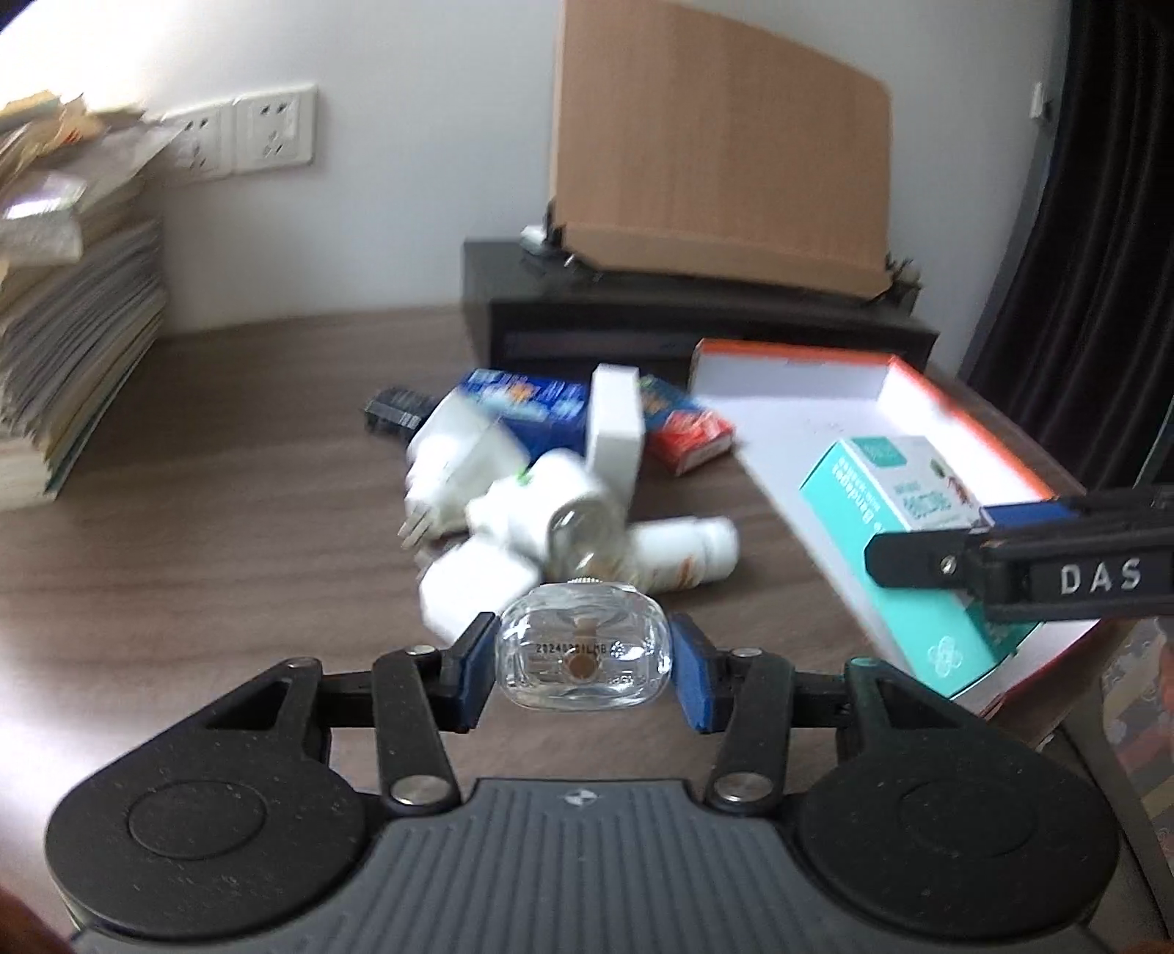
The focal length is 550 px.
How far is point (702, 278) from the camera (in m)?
0.458
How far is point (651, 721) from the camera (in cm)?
21.3
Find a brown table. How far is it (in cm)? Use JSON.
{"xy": [219, 456], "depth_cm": 31.2}
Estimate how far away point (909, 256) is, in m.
0.675
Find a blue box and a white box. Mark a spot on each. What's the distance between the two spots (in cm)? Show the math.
Blue box: at (525, 408), depth ≈ 32.9 cm
White box: at (614, 434), depth ≈ 27.3 cm
Difference in the image plane ≈ 5.6 cm
Depth difference = 32.9 - 27.3 = 5.6 cm
Distance = √(difference in the image plane² + depth difference²) = √(5.6² + 5.6²) = 7.9 cm
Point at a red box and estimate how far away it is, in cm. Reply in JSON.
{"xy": [686, 434], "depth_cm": 35.6}
